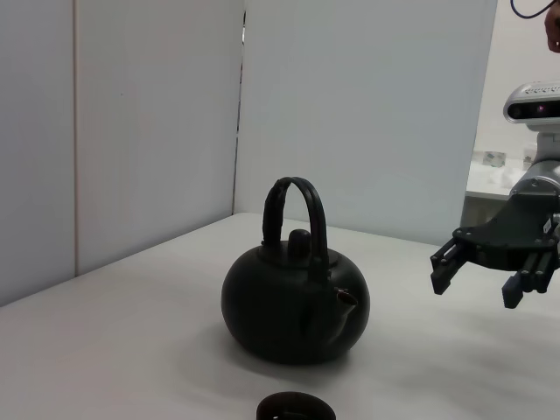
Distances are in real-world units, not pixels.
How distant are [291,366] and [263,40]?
641mm

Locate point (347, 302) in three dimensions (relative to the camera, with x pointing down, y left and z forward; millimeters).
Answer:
(72, -59, 424)

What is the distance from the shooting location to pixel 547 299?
25.91 inches

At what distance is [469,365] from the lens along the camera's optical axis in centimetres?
48.3

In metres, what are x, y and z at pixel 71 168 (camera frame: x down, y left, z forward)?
(-0.049, 0.225, 0.597)

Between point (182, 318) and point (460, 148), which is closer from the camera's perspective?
point (182, 318)

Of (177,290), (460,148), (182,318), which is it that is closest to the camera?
(182,318)

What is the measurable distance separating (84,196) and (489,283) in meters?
0.523

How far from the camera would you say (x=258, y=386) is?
42.4 cm

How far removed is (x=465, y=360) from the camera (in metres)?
0.492

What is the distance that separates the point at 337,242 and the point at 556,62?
193.3 cm

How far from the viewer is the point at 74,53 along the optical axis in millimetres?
575

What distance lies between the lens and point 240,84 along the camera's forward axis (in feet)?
3.158

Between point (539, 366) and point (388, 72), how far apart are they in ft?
1.721

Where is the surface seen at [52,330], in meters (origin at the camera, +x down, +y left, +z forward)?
(0.109, 0.203, 0.495)

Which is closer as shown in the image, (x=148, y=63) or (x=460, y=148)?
(x=148, y=63)

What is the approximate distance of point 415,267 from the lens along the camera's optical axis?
2.465 ft

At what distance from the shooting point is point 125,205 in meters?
0.701

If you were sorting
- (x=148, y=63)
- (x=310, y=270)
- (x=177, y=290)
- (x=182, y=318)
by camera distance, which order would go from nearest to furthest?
(x=310, y=270)
(x=182, y=318)
(x=177, y=290)
(x=148, y=63)

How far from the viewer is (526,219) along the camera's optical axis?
0.445 m

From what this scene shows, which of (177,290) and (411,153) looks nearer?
(177,290)

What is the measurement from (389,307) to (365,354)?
0.410 ft

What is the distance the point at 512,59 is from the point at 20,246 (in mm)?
2318
